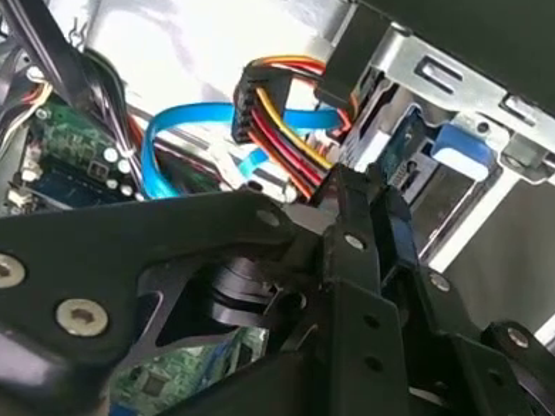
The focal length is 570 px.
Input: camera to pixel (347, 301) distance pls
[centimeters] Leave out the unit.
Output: 9.4
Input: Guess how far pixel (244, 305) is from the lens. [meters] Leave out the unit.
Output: 0.112
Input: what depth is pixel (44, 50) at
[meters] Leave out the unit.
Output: 0.199
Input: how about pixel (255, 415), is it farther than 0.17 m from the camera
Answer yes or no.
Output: no
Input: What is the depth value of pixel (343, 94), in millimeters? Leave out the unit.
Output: 145
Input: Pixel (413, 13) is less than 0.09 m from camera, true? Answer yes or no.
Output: no
